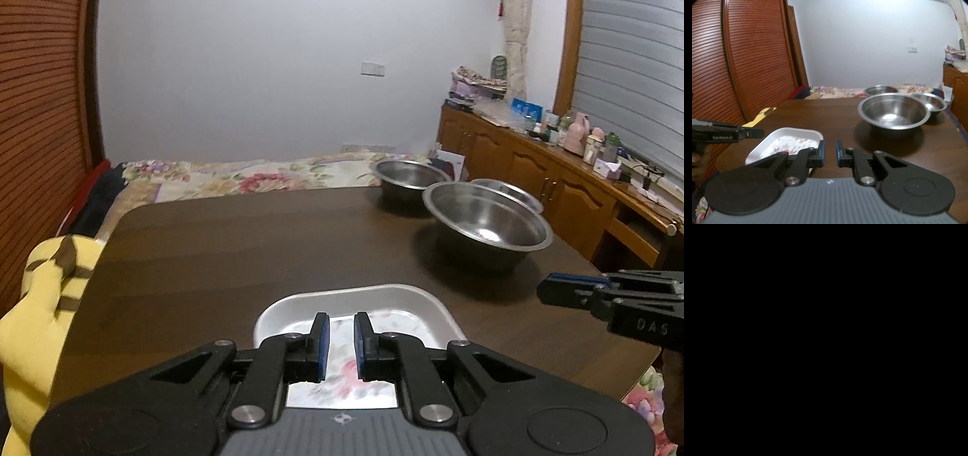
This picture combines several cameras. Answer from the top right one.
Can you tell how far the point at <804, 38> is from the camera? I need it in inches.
78.3 in from the camera.
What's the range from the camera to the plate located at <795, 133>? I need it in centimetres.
The camera is 30.0 cm from the plate located at <795, 133>.
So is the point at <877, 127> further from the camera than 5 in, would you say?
Yes
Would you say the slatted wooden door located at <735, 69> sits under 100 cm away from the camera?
Yes
